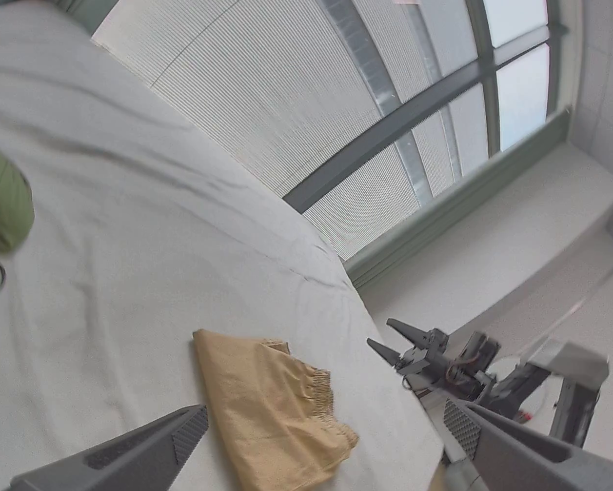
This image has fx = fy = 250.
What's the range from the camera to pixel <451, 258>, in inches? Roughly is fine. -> I'd say 78 inches.
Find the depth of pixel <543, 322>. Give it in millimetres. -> Roughly 1813 millimetres.
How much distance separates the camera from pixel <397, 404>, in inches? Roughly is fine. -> Roughly 30 inches.
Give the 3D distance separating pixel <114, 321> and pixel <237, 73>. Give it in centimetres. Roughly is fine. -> Looks like 117 centimetres.
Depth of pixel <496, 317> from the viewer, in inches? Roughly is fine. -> About 78 inches from the camera.
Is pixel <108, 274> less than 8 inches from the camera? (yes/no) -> no
